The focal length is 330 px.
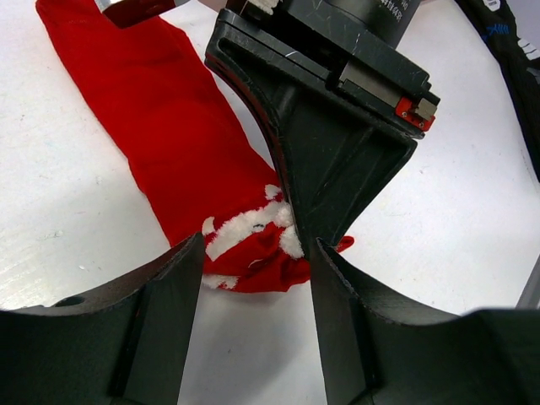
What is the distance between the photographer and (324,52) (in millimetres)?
129

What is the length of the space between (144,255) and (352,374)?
13.8cm

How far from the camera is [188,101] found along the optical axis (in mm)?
215

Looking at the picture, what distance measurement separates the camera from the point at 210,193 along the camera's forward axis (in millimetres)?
196

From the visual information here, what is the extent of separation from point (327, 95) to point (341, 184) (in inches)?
1.85

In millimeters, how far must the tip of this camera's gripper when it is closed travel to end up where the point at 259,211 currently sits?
50

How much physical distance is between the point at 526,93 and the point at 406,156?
0.40 m

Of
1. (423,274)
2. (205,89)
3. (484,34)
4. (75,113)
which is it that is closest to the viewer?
(75,113)

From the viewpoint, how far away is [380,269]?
0.24m

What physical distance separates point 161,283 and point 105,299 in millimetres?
20

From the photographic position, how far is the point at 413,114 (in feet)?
0.46

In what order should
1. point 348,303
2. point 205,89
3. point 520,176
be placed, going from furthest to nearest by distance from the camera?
1. point 520,176
2. point 205,89
3. point 348,303

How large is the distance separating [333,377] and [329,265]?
0.03 m

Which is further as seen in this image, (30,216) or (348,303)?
(30,216)

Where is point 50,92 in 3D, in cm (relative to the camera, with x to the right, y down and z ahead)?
(-13.1, -6.7, 19.6)

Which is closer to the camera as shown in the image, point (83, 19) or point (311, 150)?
point (311, 150)

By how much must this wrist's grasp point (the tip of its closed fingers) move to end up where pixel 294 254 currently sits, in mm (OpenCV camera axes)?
(19, 9, 28)

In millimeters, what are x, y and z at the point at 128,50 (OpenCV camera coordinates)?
(-94, -103, 219)

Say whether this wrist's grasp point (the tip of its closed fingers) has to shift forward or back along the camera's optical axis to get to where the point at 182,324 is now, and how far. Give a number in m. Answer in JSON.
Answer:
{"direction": "back", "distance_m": 0.034}

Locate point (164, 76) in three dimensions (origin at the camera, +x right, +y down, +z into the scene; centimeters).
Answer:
(-7.0, -8.5, 21.9)

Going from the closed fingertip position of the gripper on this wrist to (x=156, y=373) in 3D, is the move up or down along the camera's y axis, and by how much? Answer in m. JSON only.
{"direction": "down", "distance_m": 0.029}

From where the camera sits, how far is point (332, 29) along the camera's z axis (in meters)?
0.12

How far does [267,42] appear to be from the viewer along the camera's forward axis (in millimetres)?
124

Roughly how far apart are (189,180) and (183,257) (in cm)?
8.9

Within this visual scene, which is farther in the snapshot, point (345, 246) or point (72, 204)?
point (345, 246)

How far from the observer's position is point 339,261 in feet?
0.37

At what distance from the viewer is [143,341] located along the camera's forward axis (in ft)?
0.26
